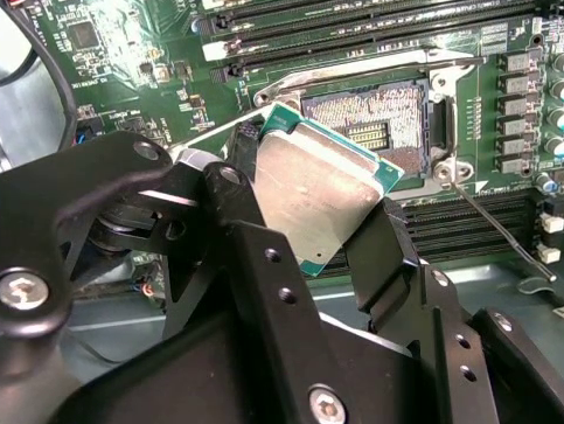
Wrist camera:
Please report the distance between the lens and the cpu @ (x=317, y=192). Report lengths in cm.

~14.6 cm.

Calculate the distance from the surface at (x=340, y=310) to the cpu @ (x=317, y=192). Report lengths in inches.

~5.3 in.

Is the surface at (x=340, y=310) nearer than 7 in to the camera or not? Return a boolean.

False

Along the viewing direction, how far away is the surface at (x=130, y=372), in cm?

~6.5 cm.

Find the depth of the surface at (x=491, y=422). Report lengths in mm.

~79 mm.

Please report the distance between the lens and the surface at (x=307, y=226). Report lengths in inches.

~6.0 in.

